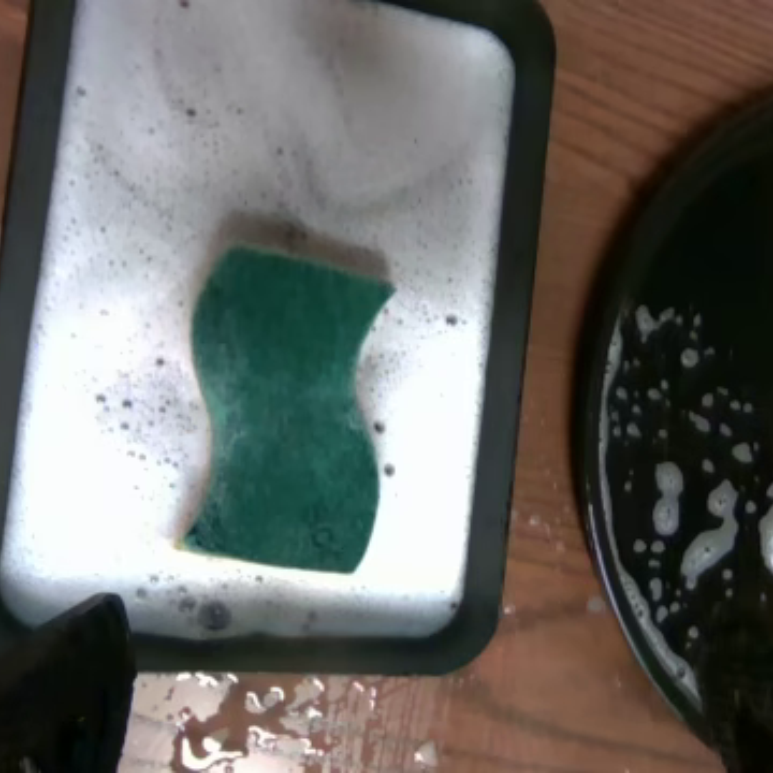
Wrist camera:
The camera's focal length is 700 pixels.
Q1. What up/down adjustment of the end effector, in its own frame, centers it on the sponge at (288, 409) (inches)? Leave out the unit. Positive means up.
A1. -1.9

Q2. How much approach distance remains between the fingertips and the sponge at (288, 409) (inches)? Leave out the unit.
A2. 6.1

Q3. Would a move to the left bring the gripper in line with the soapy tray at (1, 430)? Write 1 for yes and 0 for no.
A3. 1

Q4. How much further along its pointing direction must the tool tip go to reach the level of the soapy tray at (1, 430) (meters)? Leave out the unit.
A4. 0.140

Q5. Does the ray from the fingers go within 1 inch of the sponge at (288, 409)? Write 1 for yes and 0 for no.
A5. 0

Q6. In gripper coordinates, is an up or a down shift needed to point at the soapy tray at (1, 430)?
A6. down

